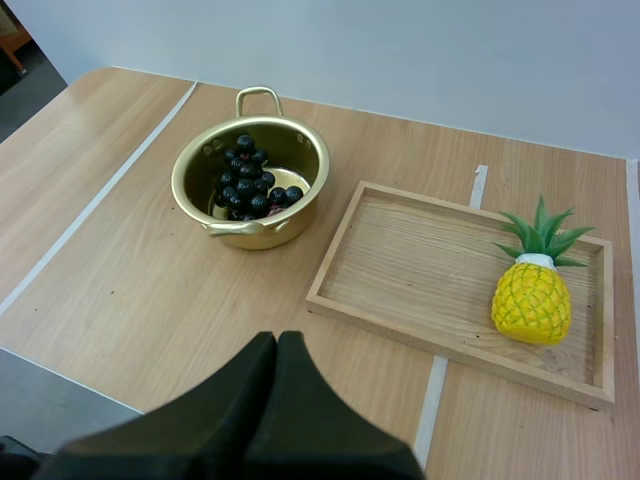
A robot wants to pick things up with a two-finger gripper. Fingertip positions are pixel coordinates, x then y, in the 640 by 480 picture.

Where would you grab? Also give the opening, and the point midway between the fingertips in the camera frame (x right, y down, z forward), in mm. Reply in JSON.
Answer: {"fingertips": [[438, 362], [446, 330]], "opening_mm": 31, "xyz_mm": [104, 90, 340]}

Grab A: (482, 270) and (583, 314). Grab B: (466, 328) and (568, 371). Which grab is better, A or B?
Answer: A

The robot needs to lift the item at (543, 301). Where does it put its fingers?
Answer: [[477, 269], [579, 292]]

